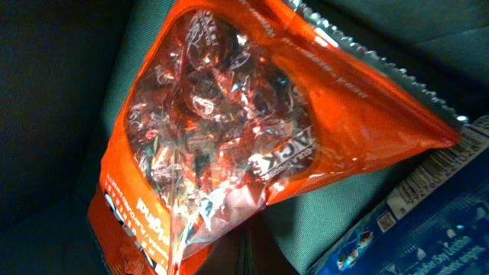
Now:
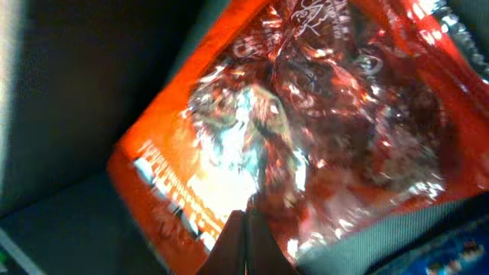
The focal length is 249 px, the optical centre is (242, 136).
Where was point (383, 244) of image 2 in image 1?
[311, 247]
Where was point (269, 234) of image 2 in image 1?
on the gripper
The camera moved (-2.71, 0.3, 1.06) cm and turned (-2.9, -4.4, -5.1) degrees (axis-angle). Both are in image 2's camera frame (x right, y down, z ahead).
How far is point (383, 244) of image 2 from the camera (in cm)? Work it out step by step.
Same point in image 1: (311, 247)
Lens distortion: small
With the camera's turn undone = (311, 247) rotated by (2.9, 4.4, 5.1) degrees = (321, 241)
Disparity in x = 321 − 383 = -62 px
Pixels from centre = 321 − 242 = 79 px
Depth = (focal length × move right − pixels from centre × move ahead) / disparity = (249 × (-2.71) − 79 × 1.06) / (-62) = (-674.79 − 83.74) / (-62) = -758.53 / (-62) = 12.2 cm
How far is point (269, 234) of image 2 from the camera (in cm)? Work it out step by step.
Same point in image 1: it moves with the camera, so can't triangulate
Depth ≈ 7.1 cm
